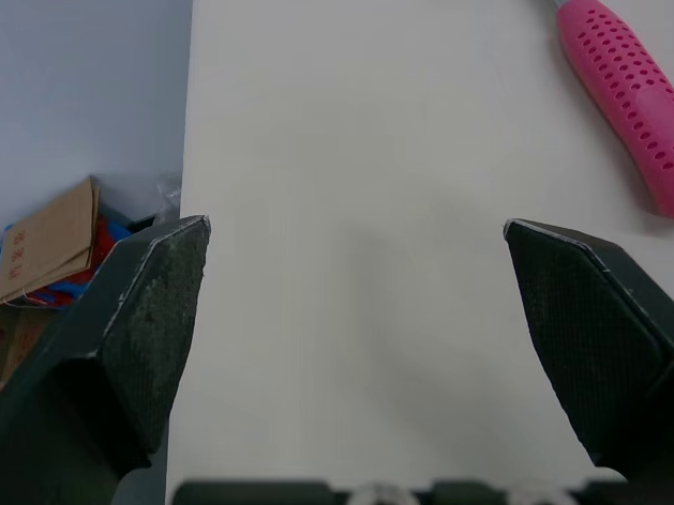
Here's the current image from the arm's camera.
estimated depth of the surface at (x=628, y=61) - 17 centimeters
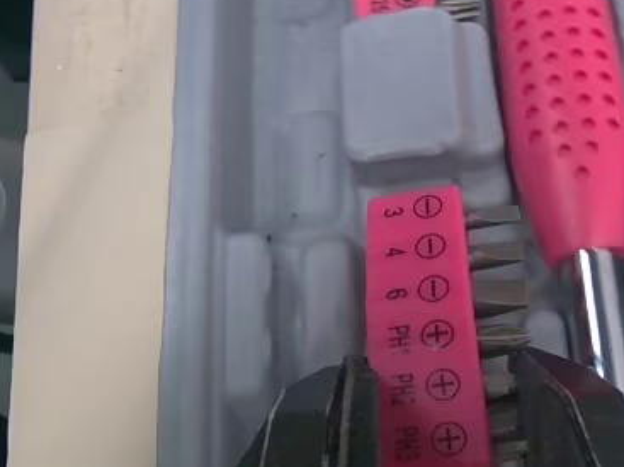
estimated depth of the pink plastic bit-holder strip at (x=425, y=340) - 10 centimeters
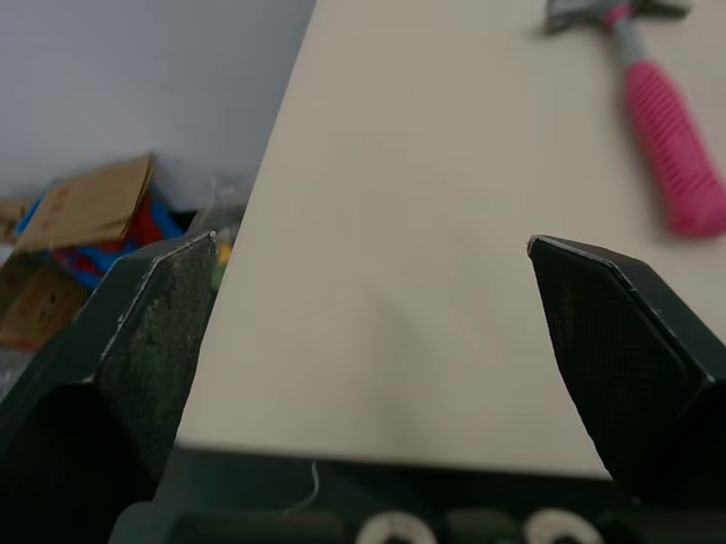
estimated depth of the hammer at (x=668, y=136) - 20 centimeters
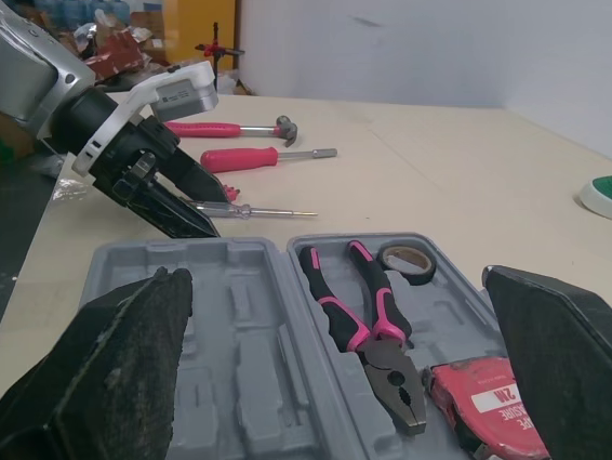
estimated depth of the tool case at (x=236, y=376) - 21 centimeters
